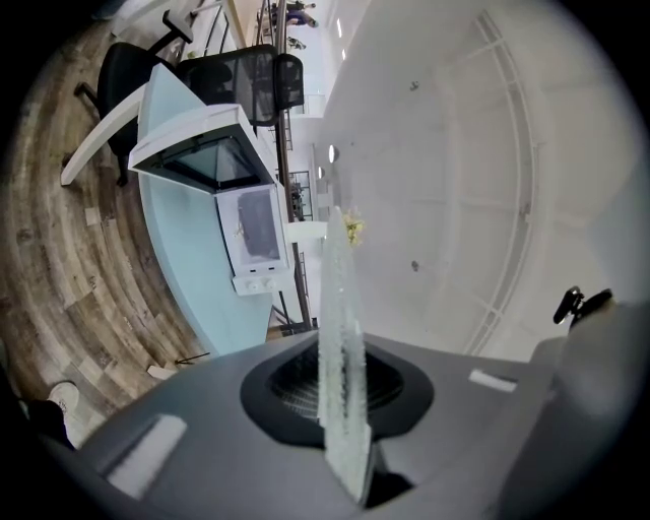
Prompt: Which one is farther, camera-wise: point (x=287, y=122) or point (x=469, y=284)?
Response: point (x=287, y=122)

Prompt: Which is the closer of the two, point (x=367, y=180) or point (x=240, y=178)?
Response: point (x=240, y=178)

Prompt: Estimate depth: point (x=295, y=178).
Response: 21.1 feet

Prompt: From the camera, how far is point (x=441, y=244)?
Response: 8.4 feet

